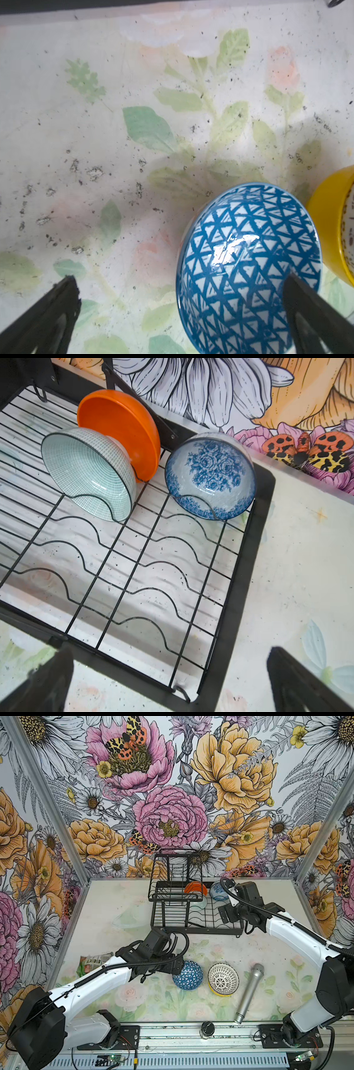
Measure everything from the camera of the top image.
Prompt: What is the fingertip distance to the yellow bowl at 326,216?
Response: Estimated at 154mm.

